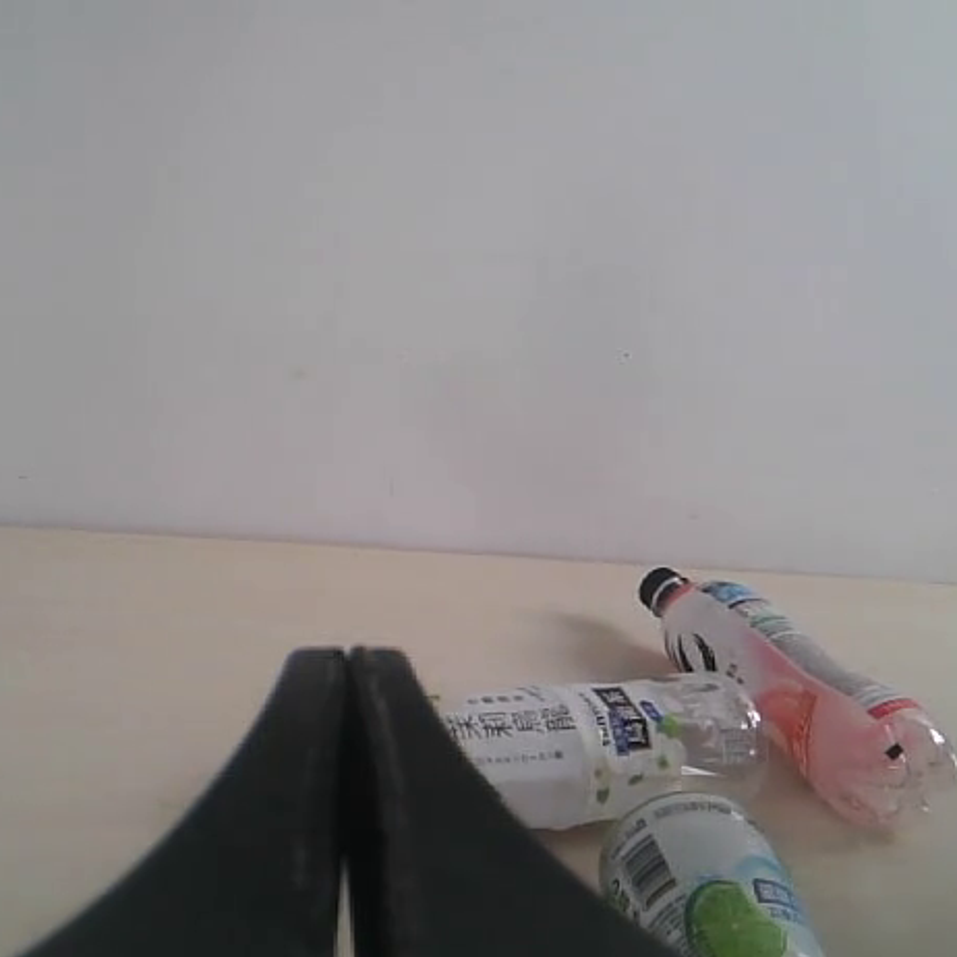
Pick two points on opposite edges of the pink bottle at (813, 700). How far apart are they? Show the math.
Real size ≈ 20.9 cm
Edges: (668, 568), (925, 802)
Size in pixels = √((925 - 668)² + (802 - 568)²) = 348 px
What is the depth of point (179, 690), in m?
0.534
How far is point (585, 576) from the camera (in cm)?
75.9
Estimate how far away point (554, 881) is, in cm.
7.2
